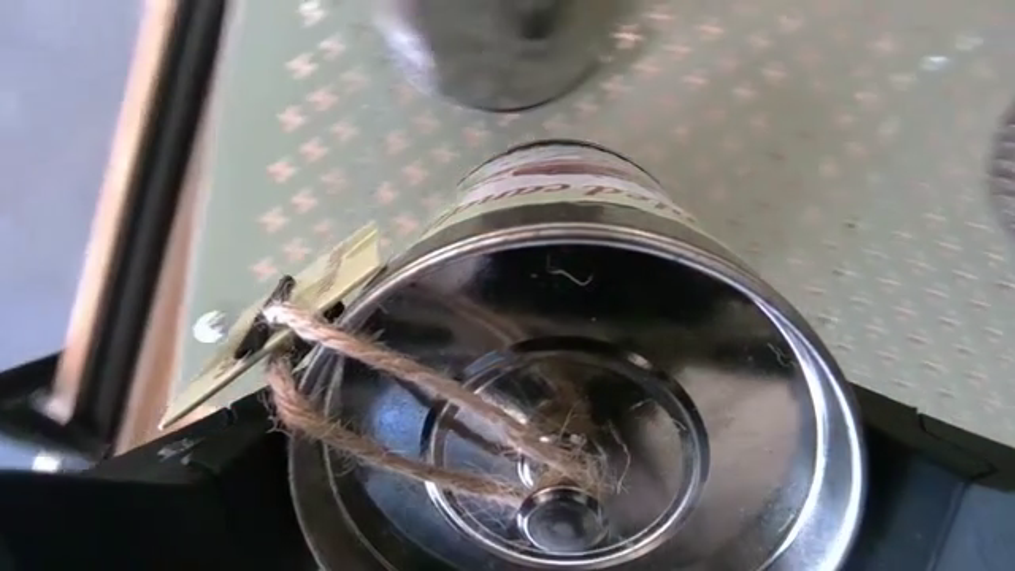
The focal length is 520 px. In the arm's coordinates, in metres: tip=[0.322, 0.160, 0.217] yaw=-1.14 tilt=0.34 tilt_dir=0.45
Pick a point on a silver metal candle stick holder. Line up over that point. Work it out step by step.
Silver metal candle stick holder: at (587, 365)
Going straight down, the gripper lands at: (558, 380)
Error right in the image: about 0.001 m
Error up in the image: about 0.009 m
Image right, in the arm's axes = (cos(yaw), sin(yaw)) = (cos(-1.14), sin(-1.14)) = (0.418, -0.909)
Image up, in the arm's axes = (-sin(yaw), cos(yaw)) = (0.909, 0.418)
Move = error right * image right + error up * image up = 0.001 * (0.418, -0.909) + 0.009 * (0.909, 0.418) = (0.009, 0.003) m
Goal = tip + move = (0.322, 0.160) + (0.009, 0.003) = (0.331, 0.163) m
Distance to move = sqrt(0.009^2 + 0.003^2) = 0.009 m
Lined up before the move (within 0.02 m)? 0.009 < 0.02, so yes
